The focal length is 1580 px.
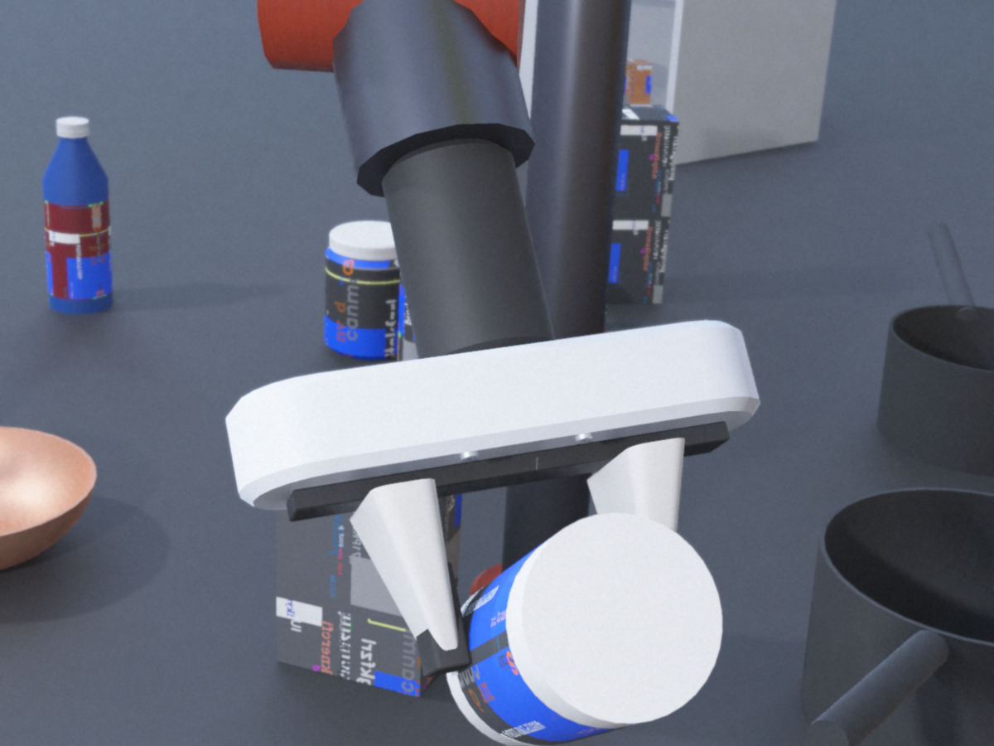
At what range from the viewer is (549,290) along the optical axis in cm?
95.9

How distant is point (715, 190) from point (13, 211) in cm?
91.1

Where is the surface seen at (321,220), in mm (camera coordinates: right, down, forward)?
(-212, -184, 1918)

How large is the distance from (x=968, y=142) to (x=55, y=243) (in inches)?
59.63

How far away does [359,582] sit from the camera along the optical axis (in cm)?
98.3

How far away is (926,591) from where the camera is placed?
1.080 metres

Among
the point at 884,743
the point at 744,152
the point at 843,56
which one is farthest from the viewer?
the point at 843,56

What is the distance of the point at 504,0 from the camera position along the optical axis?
467mm

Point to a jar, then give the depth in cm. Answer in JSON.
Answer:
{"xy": [362, 291], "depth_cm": 148.2}

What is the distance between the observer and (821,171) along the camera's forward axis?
2.265 meters

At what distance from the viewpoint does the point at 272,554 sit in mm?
1156

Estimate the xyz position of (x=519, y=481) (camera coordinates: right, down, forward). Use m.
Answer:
(0.007, 0.031, 0.460)

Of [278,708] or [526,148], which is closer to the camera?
[526,148]

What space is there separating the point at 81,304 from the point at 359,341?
0.298 meters

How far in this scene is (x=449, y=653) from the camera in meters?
0.428

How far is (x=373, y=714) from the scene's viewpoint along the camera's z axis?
0.979 metres

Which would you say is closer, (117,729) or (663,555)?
(663,555)

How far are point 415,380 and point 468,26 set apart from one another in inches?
4.35
